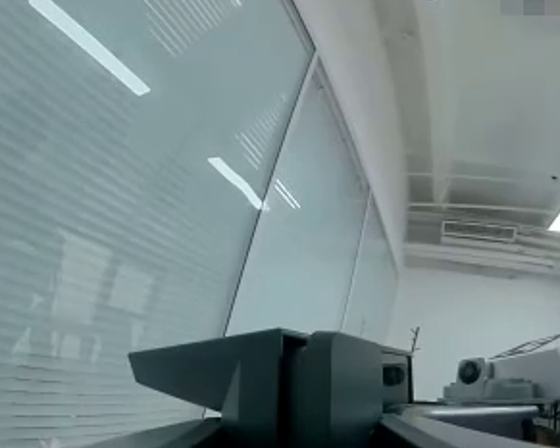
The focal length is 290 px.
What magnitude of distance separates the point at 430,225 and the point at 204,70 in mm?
3702

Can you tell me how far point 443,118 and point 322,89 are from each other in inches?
66.69

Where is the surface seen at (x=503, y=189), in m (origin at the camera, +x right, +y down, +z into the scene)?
(2.545, -0.491, 2.857)

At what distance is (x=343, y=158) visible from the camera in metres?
1.542

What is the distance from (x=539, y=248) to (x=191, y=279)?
393.5cm

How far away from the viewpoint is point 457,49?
72.19 inches

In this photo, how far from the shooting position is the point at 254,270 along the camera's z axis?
0.890 m

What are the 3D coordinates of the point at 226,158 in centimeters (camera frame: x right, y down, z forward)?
(-14.5, -17.8, 78.8)

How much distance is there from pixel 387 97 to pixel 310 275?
71.28 inches

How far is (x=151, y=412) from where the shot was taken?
56.6 centimetres

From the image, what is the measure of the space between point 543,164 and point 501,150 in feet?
1.574

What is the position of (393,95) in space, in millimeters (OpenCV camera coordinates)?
(1003, -1200, 2489)

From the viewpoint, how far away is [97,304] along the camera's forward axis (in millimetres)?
491

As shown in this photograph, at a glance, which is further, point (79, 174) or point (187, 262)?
point (187, 262)

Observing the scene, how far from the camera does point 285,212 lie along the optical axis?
1043 millimetres

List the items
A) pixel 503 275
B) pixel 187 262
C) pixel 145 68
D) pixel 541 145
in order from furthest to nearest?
pixel 503 275, pixel 541 145, pixel 187 262, pixel 145 68

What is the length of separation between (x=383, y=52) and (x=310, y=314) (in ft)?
6.849

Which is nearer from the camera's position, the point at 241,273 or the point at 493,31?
the point at 241,273

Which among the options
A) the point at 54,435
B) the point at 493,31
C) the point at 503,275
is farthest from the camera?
the point at 503,275

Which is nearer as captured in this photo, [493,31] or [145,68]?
[145,68]

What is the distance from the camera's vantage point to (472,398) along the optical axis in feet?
0.492

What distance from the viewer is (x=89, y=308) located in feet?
1.567

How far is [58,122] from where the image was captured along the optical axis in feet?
1.403
